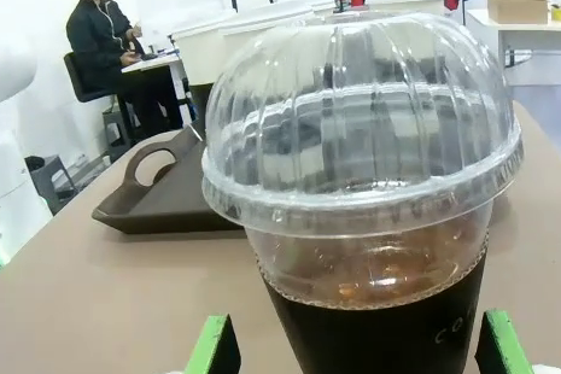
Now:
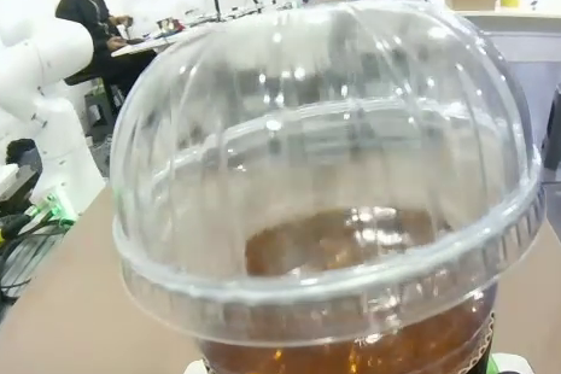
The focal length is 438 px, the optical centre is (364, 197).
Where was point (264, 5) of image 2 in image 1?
[286, 19]
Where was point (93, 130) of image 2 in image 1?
[111, 150]
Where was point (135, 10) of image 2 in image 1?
[146, 23]
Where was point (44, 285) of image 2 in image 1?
out of view
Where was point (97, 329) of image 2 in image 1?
out of view
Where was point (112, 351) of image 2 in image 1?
out of view
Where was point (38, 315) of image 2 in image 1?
out of view
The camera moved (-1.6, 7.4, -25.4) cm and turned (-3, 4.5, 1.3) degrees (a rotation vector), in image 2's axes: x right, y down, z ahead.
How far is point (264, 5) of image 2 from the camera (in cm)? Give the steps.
Same point in image 1: (286, 19)
Lens distortion: too large to triangulate
Depth by eye ≈ 219.1 cm
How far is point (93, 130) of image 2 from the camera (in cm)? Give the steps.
Same point in image 1: (111, 150)
Lens distortion: too large to triangulate
Depth by eye ≈ 327.6 cm
